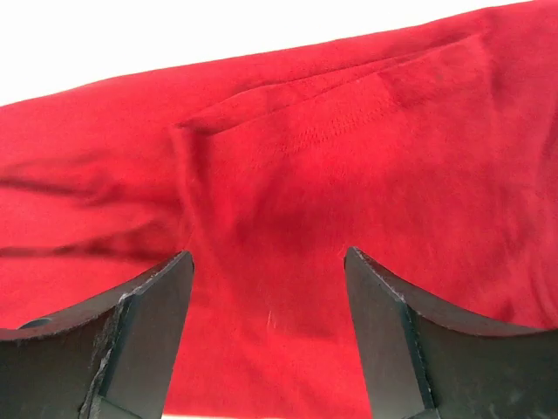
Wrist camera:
Work out how far pixel <459, 92> is from the camera's viewpoint. Use millimetres. Leave out the unit. Answer: 186
distance camera pixel <358, 126>
Use millimetres. Leave out the unit. Answer: 194
does the camera sit more than 300 millimeters from pixel <522, 207>
(Y/N) Answer: N.
Need depth of pixel <425, 264> from the camera. Use millimetres. Leave out the unit. Answer: 204
Pixel <279, 271> and pixel <421, 341>: which is further from the camera? Answer: pixel <279, 271>
Give the depth of pixel <71, 93> relative to the camera. Use millimetres. Leave out the unit. Answer: 205
